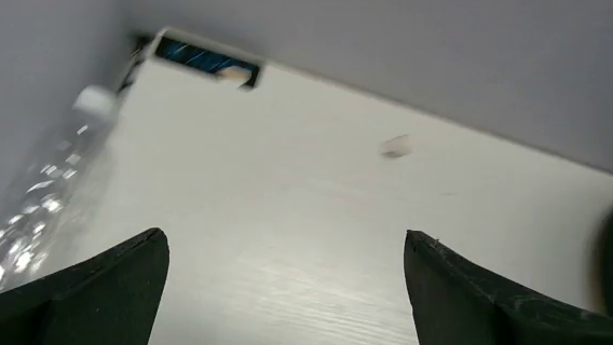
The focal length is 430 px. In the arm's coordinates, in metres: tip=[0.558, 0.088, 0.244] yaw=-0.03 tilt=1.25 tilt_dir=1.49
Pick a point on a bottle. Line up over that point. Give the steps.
Bottle: pixel (13, 254)
Going straight down, the gripper lands at: (254, 305)
Error right in the image ≈ -0.191 m
Error up in the image ≈ 0.032 m
Image right, in the arm's axes = (cos(yaw), sin(yaw)) = (cos(-0.03), sin(-0.03)) = (1.000, -0.030)
Image up, in the arm's axes = (-sin(yaw), cos(yaw)) = (0.030, 1.000)
Move = error right × image right + error up × image up = -0.191 × (1.000, -0.030) + 0.032 × (0.030, 1.000) = (-0.190, 0.038) m
Goal = tip + move = (0.558, 0.088) + (-0.190, 0.038) = (0.368, 0.126) m
Length of the move = √((-0.190)² + 0.038²) = 0.194 m
Lined up before moving (within 0.02 m)? 0.194 ≥ 0.02, so no
